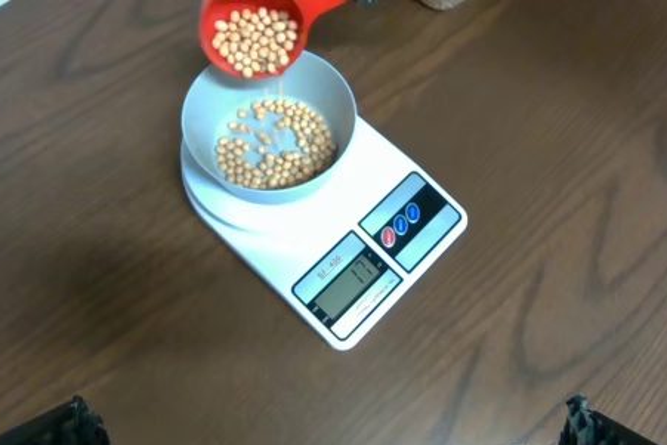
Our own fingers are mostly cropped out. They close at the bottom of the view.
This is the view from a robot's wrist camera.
Input: State the lateral offset of the bowl at x=309, y=83 with respect to the gripper tips. Report lengths in mm. Format: JSON Use signs: + is right.
Output: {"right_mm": -19}
Input: Is the separation between the scale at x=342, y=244 and the tool tip below 520 millimeters? Format: JSON
Output: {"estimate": true}
Input: Find the left/right offset of the display at x=363, y=272 relative to the tips of the gripper. Report lengths in mm. Format: JSON Positive means right.
Output: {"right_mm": 21}
Input: Report the distance the bowl at x=309, y=83 lies ahead of the fingertips along the gripper's heading. Report lengths in mm. Format: JSON
Output: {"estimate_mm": 315}
Input: Report the depth value at the display at x=363, y=272. Report lengths in mm. Format: JSON
Output: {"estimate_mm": 364}
